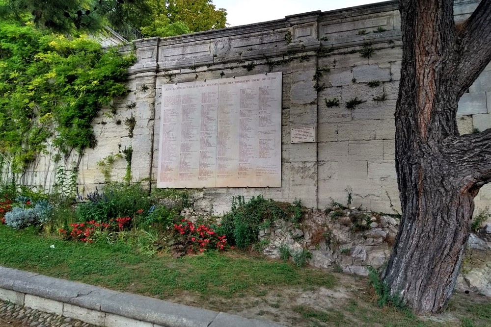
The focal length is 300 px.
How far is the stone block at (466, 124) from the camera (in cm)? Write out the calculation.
Edge pixels: (465, 115), (465, 133)
Physical size ≈ 30.3 cm
Size in pixels = 133 - 115 = 18 px
Depth = focal length * physical size / size in pixels = 300 * 30.3 / 18 = 505.0 cm
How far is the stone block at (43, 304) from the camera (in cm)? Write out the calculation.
Edge pixels: (24, 300), (62, 309)
Physical size ≈ 40.0 cm
Size in pixels = sqrt((62 - 24)^2 + (309 - 300)^2) = 39 px
Depth = focal length * physical size / size in pixels = 300 * 40.0 / 39 = 307.7 cm
